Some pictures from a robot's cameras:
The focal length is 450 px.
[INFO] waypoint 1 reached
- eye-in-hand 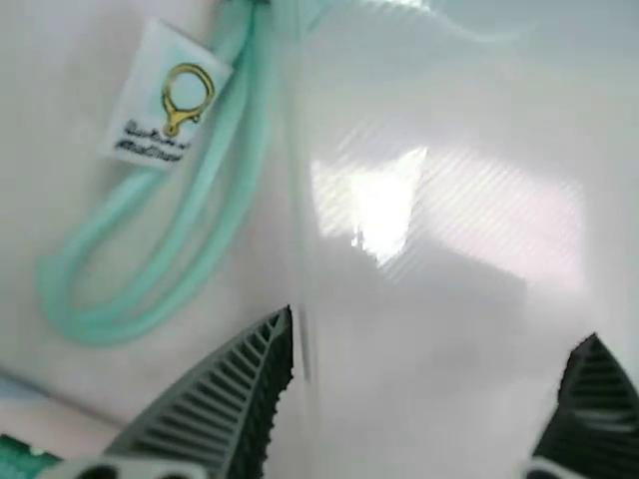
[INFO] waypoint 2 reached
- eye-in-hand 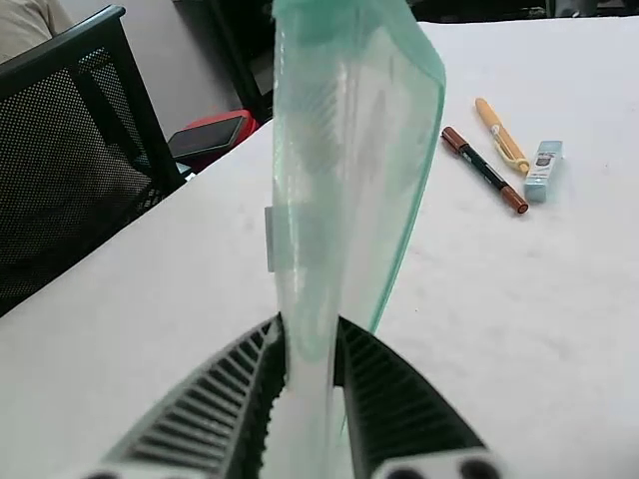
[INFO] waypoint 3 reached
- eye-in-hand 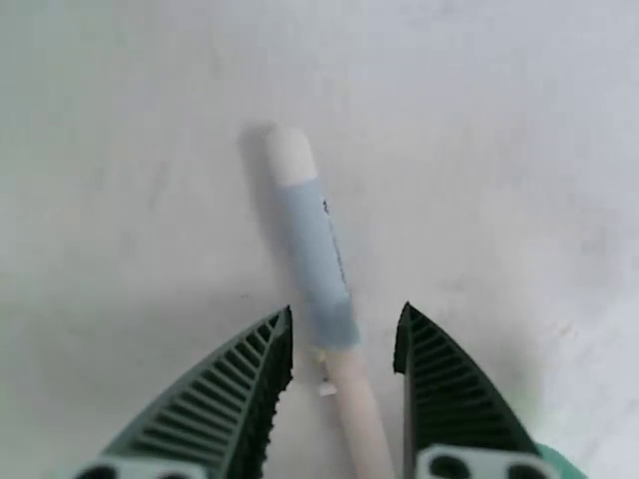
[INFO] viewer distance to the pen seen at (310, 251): 15 cm
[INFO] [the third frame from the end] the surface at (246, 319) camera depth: 14 cm
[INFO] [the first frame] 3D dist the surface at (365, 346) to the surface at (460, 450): 6 cm
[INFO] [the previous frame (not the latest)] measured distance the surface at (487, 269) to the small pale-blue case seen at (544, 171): 10 cm
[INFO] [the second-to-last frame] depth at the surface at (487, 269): 28 cm
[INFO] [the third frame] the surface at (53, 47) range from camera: 13 cm
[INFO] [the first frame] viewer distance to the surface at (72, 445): 14 cm
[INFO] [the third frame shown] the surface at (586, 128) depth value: 16 cm
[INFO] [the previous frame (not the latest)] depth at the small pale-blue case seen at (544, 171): 32 cm
